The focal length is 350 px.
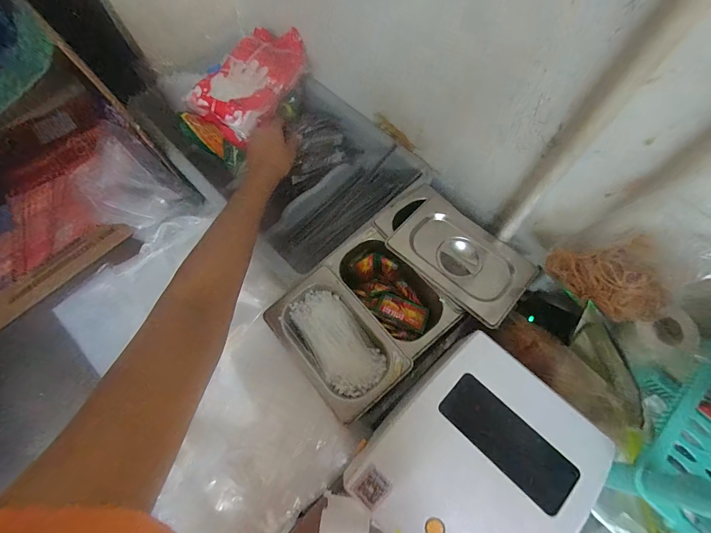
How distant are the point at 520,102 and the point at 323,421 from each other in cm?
46.0

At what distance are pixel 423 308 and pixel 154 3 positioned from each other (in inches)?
27.26

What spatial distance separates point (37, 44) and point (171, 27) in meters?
0.24

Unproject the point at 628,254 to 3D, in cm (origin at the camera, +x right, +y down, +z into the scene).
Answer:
(27.8, -1.2, 35.4)

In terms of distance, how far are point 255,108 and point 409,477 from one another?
0.54m

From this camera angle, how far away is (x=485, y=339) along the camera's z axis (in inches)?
14.40

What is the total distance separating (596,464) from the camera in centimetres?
31.3

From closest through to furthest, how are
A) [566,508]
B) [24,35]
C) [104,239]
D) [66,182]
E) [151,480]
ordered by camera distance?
[151,480], [566,508], [24,35], [66,182], [104,239]

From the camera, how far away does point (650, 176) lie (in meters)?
0.31

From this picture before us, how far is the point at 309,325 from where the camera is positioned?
0.47 m

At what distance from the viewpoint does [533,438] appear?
328mm

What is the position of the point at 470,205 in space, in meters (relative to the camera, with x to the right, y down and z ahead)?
(0.177, -0.095, 0.538)

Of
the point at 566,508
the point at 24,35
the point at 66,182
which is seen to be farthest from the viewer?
the point at 66,182

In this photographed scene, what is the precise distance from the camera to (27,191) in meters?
0.51

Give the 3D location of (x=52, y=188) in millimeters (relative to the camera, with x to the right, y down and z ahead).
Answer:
(-463, -119, 531)

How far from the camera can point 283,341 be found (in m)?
0.45

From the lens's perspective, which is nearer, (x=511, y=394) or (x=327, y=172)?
(x=511, y=394)

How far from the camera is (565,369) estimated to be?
40.8 centimetres

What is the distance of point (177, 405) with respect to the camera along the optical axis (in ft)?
0.87

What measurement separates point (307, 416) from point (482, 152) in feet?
1.40

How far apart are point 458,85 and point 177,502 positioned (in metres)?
0.63

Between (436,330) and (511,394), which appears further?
(436,330)

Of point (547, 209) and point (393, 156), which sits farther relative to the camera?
point (393, 156)
